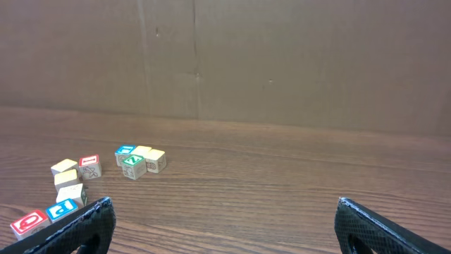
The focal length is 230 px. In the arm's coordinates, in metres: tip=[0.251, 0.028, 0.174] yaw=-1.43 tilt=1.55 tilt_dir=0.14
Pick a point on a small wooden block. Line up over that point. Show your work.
Small wooden block: pixel (134, 168)
Spot straight below the gripper: below the picture
Gap right in the picture ≈ -0.157 m
Gap up in the picture ≈ 0.254 m
Picture right, in the arm's axes = (cos(yaw), sin(yaw)) = (cos(-1.43), sin(-1.43)) = (0.140, -0.990)
Picture up, in the arm's axes = (-sin(yaw), cos(yaw)) = (0.990, 0.140)
Move = gap right × picture right + gap up × picture up = -0.157 × (0.140, -0.990) + 0.254 × (0.990, 0.140) = (0.229, 0.191) m
Target = tip + move = (0.251, 0.028) + (0.229, 0.191) = (0.480, 0.219) m
Distance to move = √(0.229² + 0.191²) = 0.298 m
Lined up before the move (within 0.02 m)? 0.298 ≥ 0.02, so no
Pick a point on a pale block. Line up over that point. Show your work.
Pale block: pixel (89, 162)
Spot straight below the gripper: below the picture
Gap right in the picture ≈ -0.236 m
Gap up in the picture ≈ 0.259 m
Picture right, in the arm's axes = (cos(yaw), sin(yaw)) = (cos(-1.43), sin(-1.43)) = (0.140, -0.990)
Picture up, in the arm's axes = (-sin(yaw), cos(yaw)) = (0.990, 0.140)
Move = gap right × picture right + gap up × picture up = -0.236 × (0.140, -0.990) + 0.259 × (0.990, 0.140) = (0.223, 0.270) m
Target = tip + move = (0.251, 0.028) + (0.223, 0.270) = (0.474, 0.298) m
Distance to move = √(0.223² + 0.270²) = 0.350 m
Lined up before the move (within 0.02 m)? 0.350 ≥ 0.02, so no
